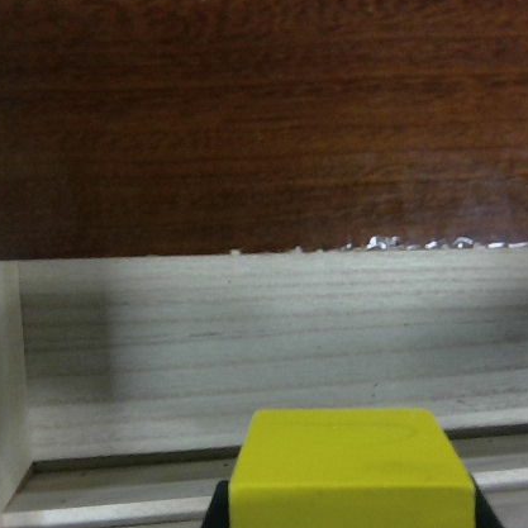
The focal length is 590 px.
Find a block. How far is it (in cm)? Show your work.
Position in the image: (352, 500)
Edge pixels: (231, 503), (474, 503)
Size in pixels = 474 - 231 = 243 px
Real size ~ 5.0 cm
Depth = focal length * real size / size in pixels = 590 * 5.0 / 243 = 12.1 cm
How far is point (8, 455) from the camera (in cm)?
22.7
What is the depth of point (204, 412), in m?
0.259
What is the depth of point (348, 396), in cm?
26.8
